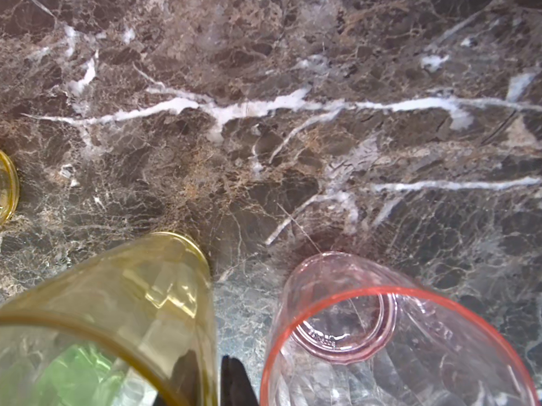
Give me the range from the camera to pixel 26,73. (Unit: millimetres) Just the number. -> 184
For this image, determine the depth of pixel 58,191. (Unit: millimetres) Just the number. -> 193
What depth does the camera see pixel 340,365 at? (Unit: millimetres) Just the number. -> 206
If I'm looking through this camera, how far away is pixel 35,132? (Unit: millimetres) Just the number. -> 188
Could you work out the distance between pixel 35,132 and pixel 26,73? (Unit: millimetres) Just the number. -> 39
Quick one: depth of pixel 450,208? (Unit: millimetres) Just the number. -> 197
